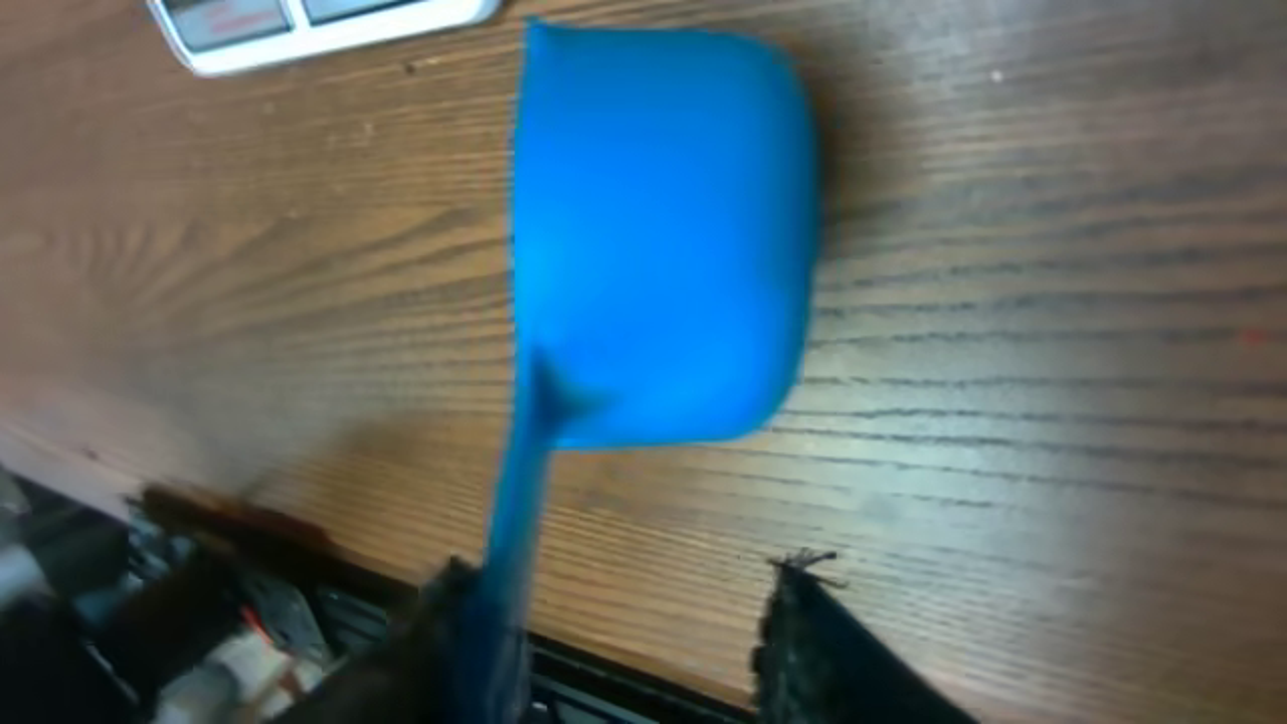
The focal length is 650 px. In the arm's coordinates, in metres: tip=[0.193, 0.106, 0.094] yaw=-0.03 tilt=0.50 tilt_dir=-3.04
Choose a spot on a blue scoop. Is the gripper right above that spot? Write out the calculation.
Blue scoop: at (668, 210)
Where the gripper would land: (826, 324)
Error right in the picture ≈ -0.010 m
Error up in the picture ≈ 0.049 m
Picture right, in the arm's axes = (cos(yaw), sin(yaw)) = (cos(-0.03), sin(-0.03)) = (1.000, -0.030)
Picture up, in the arm's axes = (-sin(yaw), cos(yaw)) = (0.030, 1.000)
Move = error right × picture right + error up × picture up = -0.010 × (1.000, -0.030) + 0.049 × (0.030, 1.000) = (-0.009, 0.049) m
New position = tip + move = (0.193, 0.106) + (-0.009, 0.049) = (0.184, 0.155) m
Distance to move = √((-0.009)² + 0.049²) = 0.050 m
Lined up (within 0.02 m)? 0.050 ≥ 0.02, so no
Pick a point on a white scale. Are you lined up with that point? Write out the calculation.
White scale: at (230, 37)
Where the gripper would land: (826, 324)
Error right in the picture ≈ -0.212 m
Error up in the picture ≈ 0.069 m
Picture right, in the arm's axes = (cos(yaw), sin(yaw)) = (cos(-0.03), sin(-0.03)) = (1.000, -0.030)
Picture up, in the arm's axes = (-sin(yaw), cos(yaw)) = (0.030, 1.000)
Move = error right × picture right + error up × picture up = -0.212 × (1.000, -0.030) + 0.069 × (0.030, 1.000) = (-0.210, 0.075) m
New position = tip + move = (0.193, 0.106) + (-0.210, 0.075) = (-0.017, 0.181) m
Distance to move = √((-0.210)² + 0.075²) = 0.223 m
Lined up (within 0.02 m)? 0.223 ≥ 0.02, so no
